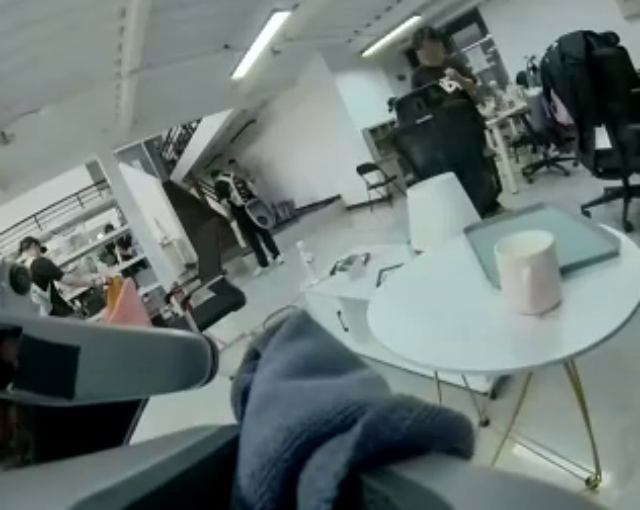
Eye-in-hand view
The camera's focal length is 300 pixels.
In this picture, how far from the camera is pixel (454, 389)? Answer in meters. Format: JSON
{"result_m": 1.090}
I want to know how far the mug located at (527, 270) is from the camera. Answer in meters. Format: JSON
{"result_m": 0.370}
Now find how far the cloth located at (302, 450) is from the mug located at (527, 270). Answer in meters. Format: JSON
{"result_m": 0.406}
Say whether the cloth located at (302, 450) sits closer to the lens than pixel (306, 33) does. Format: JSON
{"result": true}
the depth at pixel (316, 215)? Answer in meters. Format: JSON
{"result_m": 5.193}
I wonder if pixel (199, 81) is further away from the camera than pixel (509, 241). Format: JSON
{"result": true}
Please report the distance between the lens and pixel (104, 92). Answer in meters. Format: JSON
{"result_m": 2.694}
